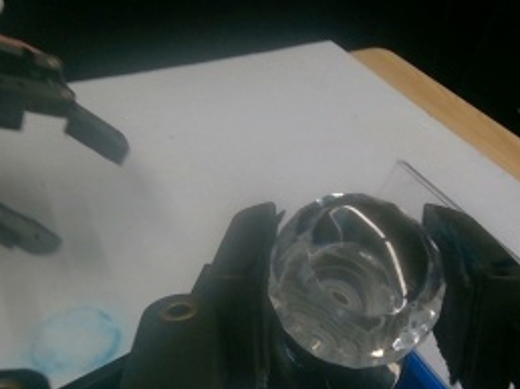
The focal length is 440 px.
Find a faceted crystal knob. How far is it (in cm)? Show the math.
Location: (357, 287)
Endpoints: (272, 260), (440, 302)
Apparent size = √((440 − 272)² + (302 − 260)²) = 173 px
Physical size ≈ 3.5 cm
Depth = focal length × physical size / apparent size = 440 × 3.5 / 173 = 8.9 cm
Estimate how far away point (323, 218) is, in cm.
9.5
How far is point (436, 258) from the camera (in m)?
0.091
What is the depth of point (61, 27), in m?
0.541
